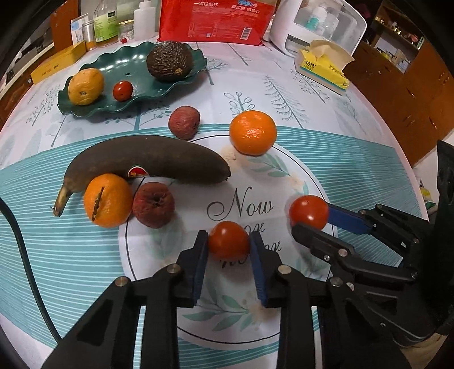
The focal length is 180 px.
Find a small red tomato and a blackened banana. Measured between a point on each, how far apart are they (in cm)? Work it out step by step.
Small red tomato: pixel (228, 238), depth ≈ 10.6 cm
Blackened banana: pixel (147, 159), depth ≈ 11.6 cm
Offset across the image ≈ 7.8 cm
Depth offset = 11.6 − 10.6 = 1.0 cm
Total distance = √(offset across the image² + depth offset²) = √(7.8² + 1.0²) = 7.9 cm
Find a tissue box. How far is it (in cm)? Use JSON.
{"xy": [323, 67], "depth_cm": 27.6}
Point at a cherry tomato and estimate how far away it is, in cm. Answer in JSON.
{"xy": [122, 90], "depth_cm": 15.2}
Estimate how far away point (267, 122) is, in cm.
14.6
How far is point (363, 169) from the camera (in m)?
0.210
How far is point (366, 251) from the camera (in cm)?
15.1
